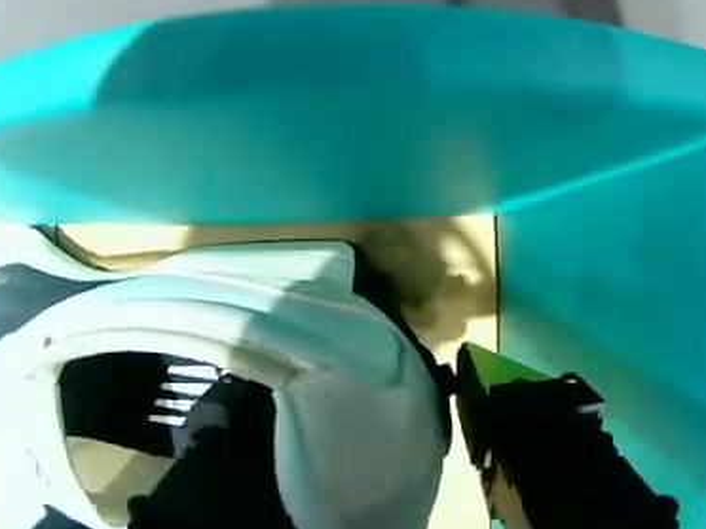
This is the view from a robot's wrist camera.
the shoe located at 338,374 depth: 80 millimeters
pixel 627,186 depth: 76 millimeters
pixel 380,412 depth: 81 millimeters
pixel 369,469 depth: 74 millimeters
